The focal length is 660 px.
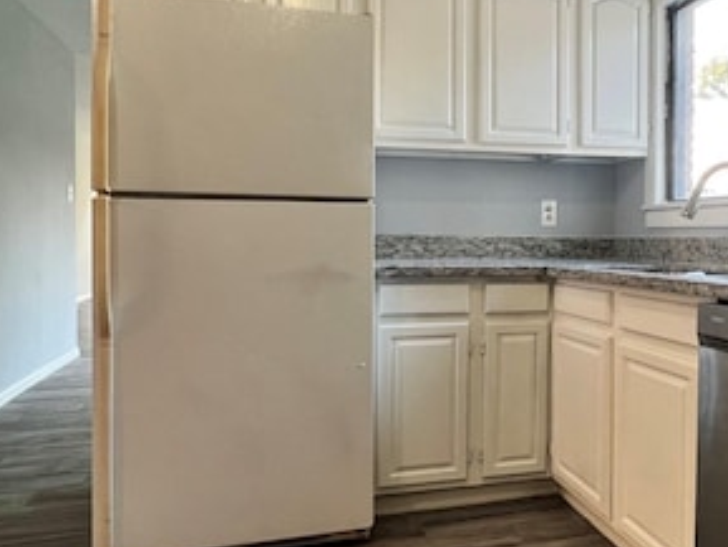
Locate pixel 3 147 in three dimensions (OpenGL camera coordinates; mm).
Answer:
(-2170, 794, -4473)

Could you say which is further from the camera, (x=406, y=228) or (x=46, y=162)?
(x=46, y=162)

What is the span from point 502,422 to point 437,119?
1.22 meters

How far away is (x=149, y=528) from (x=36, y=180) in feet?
12.4

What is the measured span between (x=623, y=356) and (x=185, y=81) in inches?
59.7

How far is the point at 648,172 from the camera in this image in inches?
108

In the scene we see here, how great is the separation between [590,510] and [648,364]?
2.22 feet

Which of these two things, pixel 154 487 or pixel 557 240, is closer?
pixel 154 487

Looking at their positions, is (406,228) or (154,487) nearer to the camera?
(154,487)

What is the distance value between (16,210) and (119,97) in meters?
3.19

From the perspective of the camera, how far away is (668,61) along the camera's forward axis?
107 inches

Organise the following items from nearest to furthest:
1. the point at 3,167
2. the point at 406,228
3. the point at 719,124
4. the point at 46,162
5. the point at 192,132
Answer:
the point at 192,132
the point at 719,124
the point at 406,228
the point at 3,167
the point at 46,162

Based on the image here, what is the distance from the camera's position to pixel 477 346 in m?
2.36

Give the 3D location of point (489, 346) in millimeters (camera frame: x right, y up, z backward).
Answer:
(480, -265, -2364)

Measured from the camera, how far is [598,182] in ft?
9.95

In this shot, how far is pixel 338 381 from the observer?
7.00 ft

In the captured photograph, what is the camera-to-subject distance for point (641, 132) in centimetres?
273

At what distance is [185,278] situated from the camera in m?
2.03

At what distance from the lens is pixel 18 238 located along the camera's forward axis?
4793mm

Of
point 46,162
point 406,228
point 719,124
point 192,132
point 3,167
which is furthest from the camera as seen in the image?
point 46,162

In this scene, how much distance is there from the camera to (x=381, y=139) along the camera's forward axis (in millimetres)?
2624

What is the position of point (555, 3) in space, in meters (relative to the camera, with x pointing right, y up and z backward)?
(0.84, 1.16, -2.70)

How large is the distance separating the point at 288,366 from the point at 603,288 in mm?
1013
